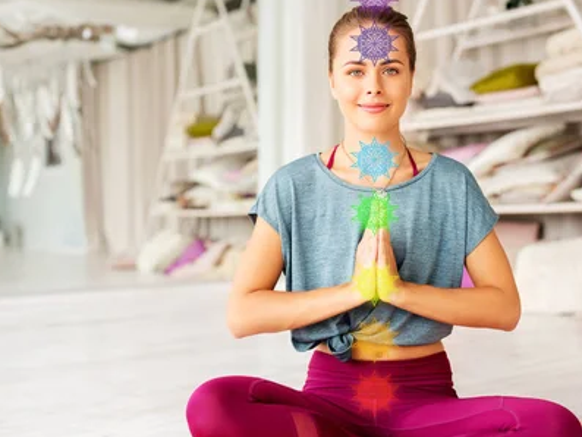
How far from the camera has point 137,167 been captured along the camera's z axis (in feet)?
18.5

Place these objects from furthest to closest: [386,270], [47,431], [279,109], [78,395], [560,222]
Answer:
[279,109] → [560,222] → [78,395] → [47,431] → [386,270]

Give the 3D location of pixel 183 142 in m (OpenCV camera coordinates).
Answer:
(-0.67, -0.47, 5.26)

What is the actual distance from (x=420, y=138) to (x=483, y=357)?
1.90 m

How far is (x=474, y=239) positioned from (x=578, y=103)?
7.22ft

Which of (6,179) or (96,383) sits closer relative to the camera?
(96,383)

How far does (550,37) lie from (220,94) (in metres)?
2.54

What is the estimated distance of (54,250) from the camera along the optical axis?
5798 mm

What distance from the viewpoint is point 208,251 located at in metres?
4.80

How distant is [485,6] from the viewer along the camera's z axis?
13.2ft

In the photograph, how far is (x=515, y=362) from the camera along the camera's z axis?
2.14m

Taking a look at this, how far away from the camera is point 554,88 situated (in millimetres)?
3175

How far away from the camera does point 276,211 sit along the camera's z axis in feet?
3.65

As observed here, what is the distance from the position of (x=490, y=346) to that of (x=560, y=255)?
0.89 metres

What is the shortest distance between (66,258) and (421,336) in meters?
4.77

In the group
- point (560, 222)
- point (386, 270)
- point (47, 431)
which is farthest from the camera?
point (560, 222)

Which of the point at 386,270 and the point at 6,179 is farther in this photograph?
the point at 6,179

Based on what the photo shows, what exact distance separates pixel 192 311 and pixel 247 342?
853 mm

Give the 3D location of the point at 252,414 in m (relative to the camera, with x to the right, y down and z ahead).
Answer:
(-0.05, 0.24, 1.03)

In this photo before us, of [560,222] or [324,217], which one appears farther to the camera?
[560,222]

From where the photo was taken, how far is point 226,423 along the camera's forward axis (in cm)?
102

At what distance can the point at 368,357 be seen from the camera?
1.13 metres

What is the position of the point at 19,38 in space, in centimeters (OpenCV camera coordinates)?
(-146, -97, 456)
